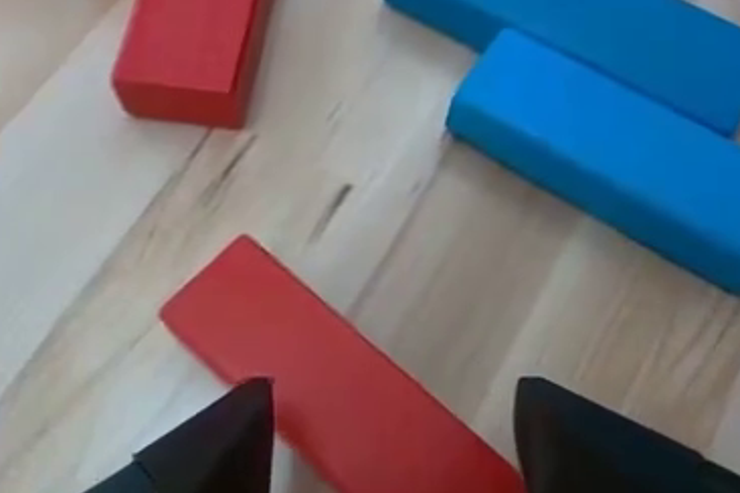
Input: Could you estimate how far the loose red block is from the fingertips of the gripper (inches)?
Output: I'd put it at 0.7 inches.
